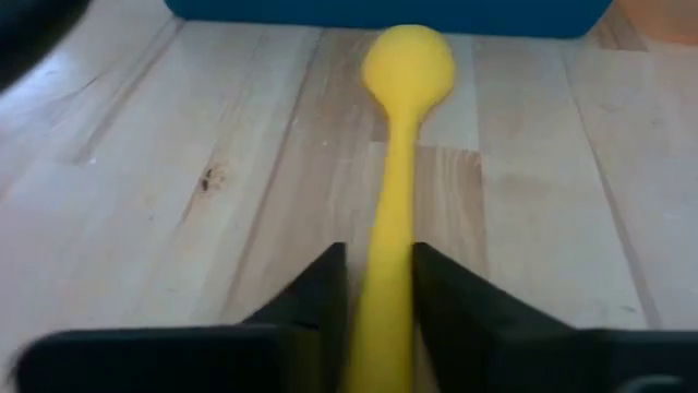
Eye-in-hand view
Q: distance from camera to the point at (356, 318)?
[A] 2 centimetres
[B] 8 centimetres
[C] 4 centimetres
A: [B]
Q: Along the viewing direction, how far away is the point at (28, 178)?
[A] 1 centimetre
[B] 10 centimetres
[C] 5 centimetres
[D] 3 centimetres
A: [B]
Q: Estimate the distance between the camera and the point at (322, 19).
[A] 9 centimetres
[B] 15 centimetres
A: [B]
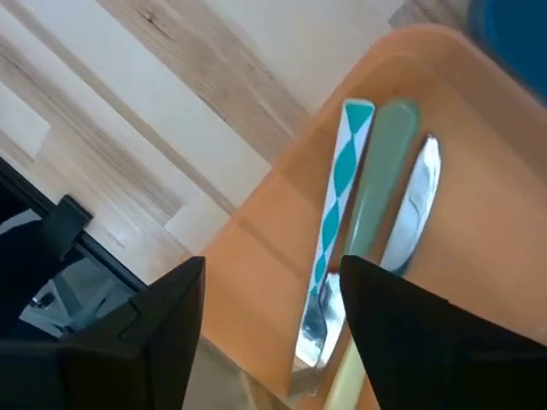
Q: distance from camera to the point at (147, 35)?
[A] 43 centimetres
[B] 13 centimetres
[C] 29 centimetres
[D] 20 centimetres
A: [D]
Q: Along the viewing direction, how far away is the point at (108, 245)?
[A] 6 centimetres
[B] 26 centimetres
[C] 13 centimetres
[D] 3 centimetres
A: [B]
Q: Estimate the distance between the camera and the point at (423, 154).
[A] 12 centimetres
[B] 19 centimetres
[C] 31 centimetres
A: [B]
